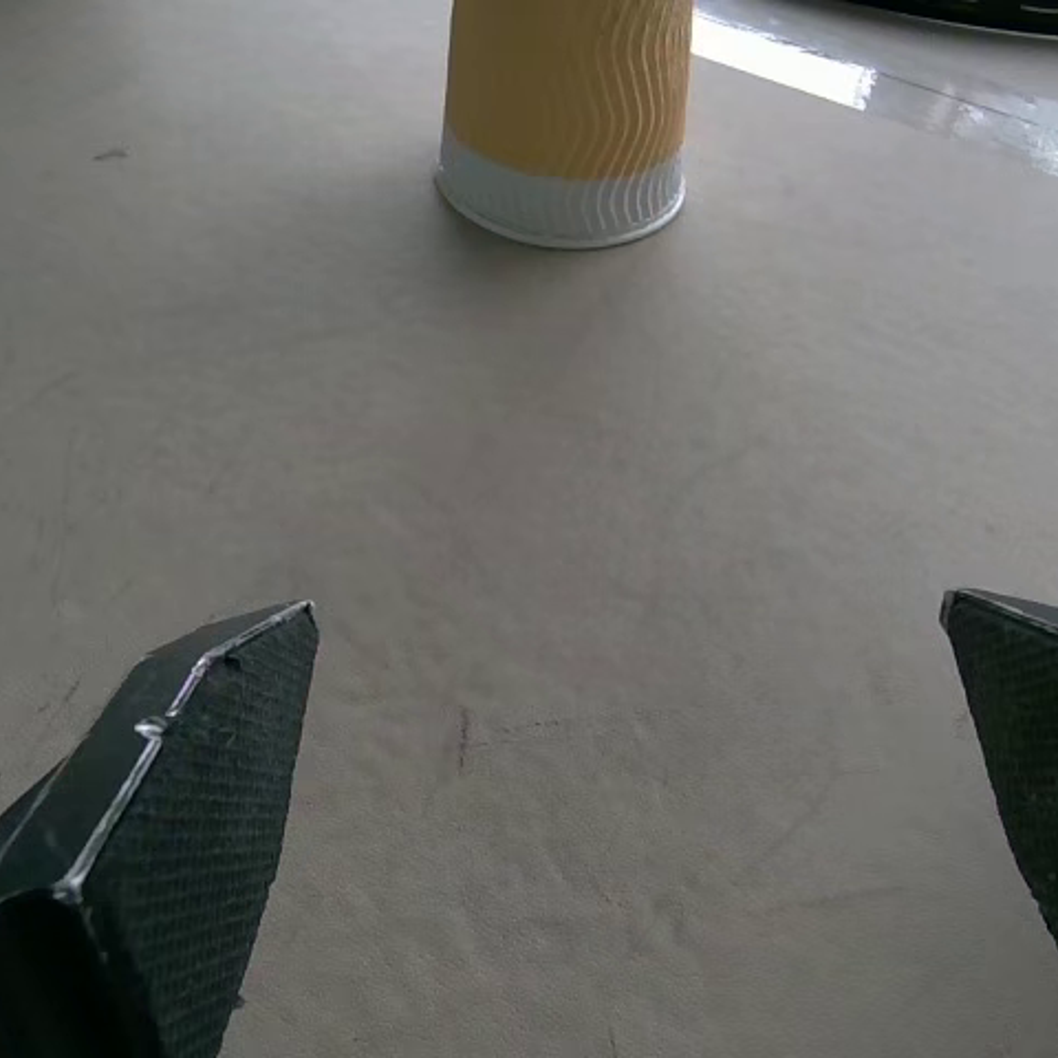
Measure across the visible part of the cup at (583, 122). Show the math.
Physical span ≈ 6.6 cm
Opposite edges: (444, 116), (684, 128)
Apparent span = √((684 − 444)² + (128 − 116)²) = 240 px
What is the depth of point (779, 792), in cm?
13.8
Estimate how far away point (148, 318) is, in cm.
20.3
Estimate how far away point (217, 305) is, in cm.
20.7
